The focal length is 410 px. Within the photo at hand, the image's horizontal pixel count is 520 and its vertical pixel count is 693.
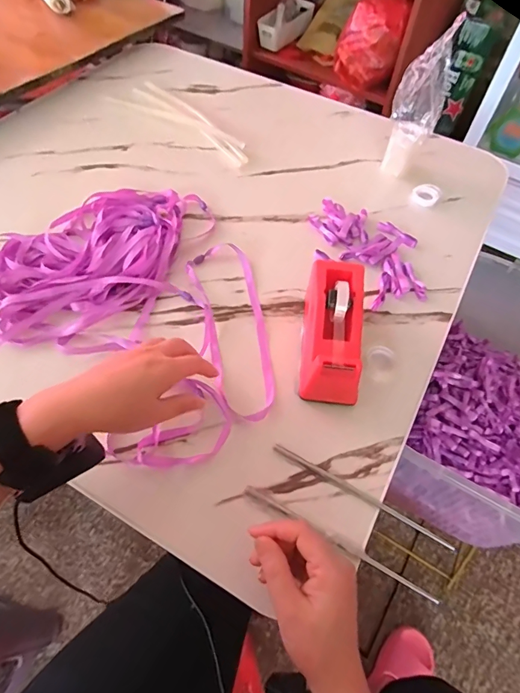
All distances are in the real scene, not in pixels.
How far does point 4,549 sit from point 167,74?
1127 millimetres

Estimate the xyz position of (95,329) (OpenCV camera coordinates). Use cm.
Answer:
(-19.0, -1.9, 47.6)

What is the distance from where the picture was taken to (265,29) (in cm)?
160.3

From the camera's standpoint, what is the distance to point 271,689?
12.29 inches

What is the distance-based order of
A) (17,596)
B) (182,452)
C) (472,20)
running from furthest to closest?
(472,20)
(17,596)
(182,452)

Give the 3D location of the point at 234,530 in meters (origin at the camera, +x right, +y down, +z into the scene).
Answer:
(-0.026, 0.189, 0.420)

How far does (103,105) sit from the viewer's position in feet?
2.444

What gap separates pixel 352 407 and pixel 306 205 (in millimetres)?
382

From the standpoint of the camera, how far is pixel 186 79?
2.706 feet

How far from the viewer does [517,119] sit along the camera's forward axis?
130.7 cm

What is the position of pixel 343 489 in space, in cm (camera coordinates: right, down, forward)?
(8.0, 13.7, 39.1)

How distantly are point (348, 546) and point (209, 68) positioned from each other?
2.899 ft

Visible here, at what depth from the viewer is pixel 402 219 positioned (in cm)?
63.5

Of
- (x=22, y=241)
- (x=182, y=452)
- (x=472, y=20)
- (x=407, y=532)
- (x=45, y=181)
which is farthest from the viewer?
(x=472, y=20)

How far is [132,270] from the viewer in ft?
1.680

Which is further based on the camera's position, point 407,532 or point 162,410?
point 407,532

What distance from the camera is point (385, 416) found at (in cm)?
44.0

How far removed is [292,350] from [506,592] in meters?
0.976

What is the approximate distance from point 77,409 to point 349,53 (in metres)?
1.596

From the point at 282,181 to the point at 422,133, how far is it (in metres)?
0.222

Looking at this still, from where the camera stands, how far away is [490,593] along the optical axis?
3.265ft

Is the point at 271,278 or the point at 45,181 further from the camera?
the point at 45,181
